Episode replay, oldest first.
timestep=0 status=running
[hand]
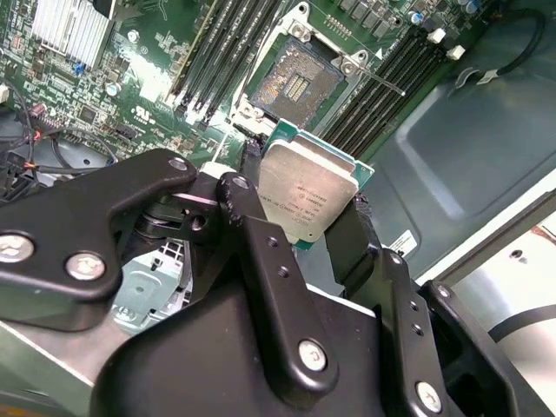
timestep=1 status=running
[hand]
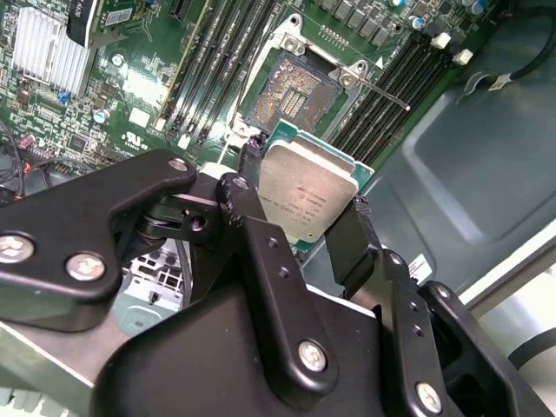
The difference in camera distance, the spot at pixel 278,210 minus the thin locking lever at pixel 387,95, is -100 mm.
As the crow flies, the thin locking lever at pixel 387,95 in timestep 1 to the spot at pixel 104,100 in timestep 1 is 207 mm.
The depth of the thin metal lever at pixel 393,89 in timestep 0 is 271 mm.
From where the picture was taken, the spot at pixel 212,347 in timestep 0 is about 62 mm away.
